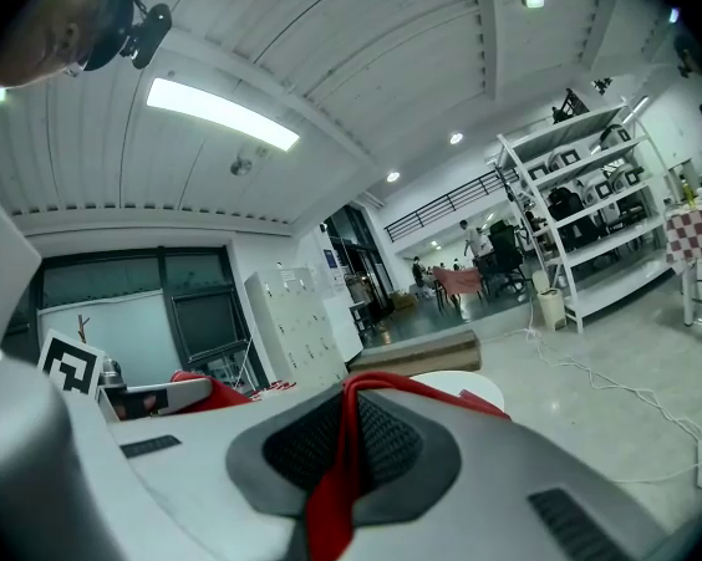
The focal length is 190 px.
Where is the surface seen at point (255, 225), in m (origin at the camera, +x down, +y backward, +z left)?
(-0.890, -2.782, 1.517)

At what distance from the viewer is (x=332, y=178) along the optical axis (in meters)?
2.669

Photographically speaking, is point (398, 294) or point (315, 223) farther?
point (398, 294)

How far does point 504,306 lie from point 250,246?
3.735m

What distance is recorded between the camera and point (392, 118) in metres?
1.921

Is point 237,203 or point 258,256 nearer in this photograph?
point 237,203

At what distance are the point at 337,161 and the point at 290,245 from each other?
1716 millimetres

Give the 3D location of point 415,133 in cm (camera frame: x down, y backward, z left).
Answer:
(-205.0, -221.1, -89.4)

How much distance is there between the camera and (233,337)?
2.315 metres

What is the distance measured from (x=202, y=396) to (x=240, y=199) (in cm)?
278.0

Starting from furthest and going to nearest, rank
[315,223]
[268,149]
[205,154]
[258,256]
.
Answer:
1. [315,223]
2. [258,256]
3. [268,149]
4. [205,154]

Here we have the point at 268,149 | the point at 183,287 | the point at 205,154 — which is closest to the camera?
the point at 205,154

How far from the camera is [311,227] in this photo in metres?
3.324

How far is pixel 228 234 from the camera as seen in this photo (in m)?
2.435

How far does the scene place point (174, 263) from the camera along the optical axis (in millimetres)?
2008

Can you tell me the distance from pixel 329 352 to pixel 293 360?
2.043ft

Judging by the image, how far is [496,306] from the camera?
2269mm

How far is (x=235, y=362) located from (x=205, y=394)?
2709mm

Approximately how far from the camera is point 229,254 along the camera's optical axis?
2534 mm

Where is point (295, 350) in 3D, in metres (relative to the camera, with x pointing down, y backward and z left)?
(0.849, -2.158, 0.675)

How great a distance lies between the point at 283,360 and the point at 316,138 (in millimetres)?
2614

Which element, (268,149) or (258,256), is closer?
(268,149)

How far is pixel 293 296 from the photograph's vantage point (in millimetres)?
2446
